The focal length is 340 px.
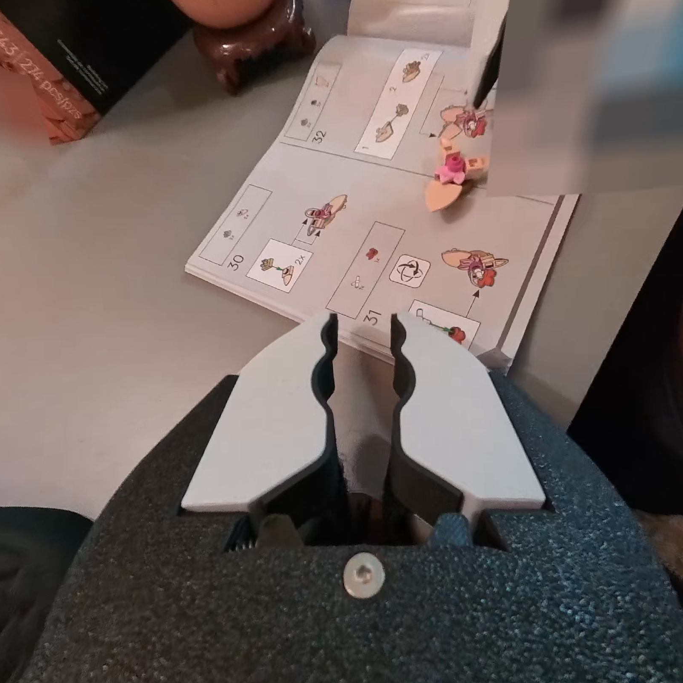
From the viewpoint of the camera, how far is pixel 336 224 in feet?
0.605

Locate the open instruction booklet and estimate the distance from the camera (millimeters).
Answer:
(309, 204), 194 millimeters

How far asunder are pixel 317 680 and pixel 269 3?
1.031 ft

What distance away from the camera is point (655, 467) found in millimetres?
190

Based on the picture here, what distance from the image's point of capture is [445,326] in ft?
0.489

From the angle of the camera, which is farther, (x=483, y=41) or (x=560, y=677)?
(x=483, y=41)

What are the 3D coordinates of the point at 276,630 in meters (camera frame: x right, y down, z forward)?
(-0.008, 0.038, 0.046)

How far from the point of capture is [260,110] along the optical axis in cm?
23.4

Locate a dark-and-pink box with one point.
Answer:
(23, 64)

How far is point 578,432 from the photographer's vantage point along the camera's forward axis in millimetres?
213

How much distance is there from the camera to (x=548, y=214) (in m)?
0.153

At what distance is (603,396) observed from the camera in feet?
0.680

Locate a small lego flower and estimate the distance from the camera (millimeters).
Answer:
[448, 178], 162 millimeters

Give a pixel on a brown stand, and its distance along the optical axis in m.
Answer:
(252, 35), 0.221 m

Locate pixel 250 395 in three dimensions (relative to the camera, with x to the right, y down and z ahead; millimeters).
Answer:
(-23, 14, 89)

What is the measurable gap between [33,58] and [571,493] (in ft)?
1.201

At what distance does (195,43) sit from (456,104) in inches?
7.29

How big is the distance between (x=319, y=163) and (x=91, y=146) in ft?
0.622

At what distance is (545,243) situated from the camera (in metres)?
0.149

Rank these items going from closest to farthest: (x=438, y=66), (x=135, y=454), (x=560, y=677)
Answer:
(x=560, y=677)
(x=135, y=454)
(x=438, y=66)

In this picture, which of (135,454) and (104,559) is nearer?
(104,559)
